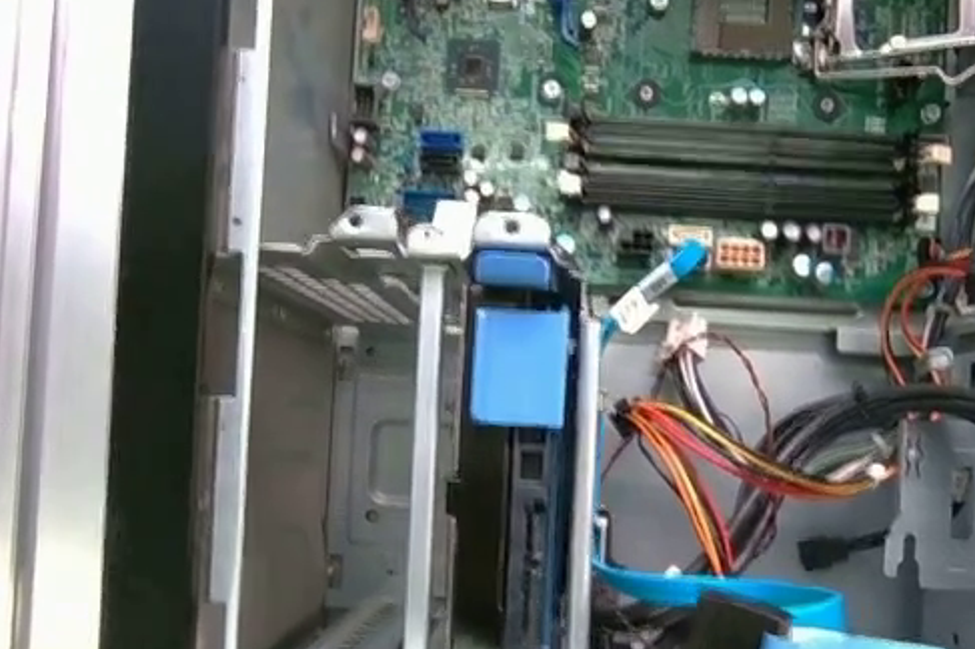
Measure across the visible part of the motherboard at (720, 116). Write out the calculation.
Physical span ≈ 24.3 cm
Opposite edges: (353, 116), (943, 116)
Apparent span = 943 − 353 = 590 px
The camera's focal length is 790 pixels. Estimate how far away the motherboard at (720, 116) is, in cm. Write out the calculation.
Depth = focal length × physical span / apparent span = 790 × 24.3 / 590 = 32.5 cm
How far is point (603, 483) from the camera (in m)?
0.338
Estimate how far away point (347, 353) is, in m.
0.339
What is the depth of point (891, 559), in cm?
28.6
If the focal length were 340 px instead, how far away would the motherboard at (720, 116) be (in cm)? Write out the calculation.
Depth = focal length × physical span / apparent span = 340 × 24.3 / 590 = 14.0 cm
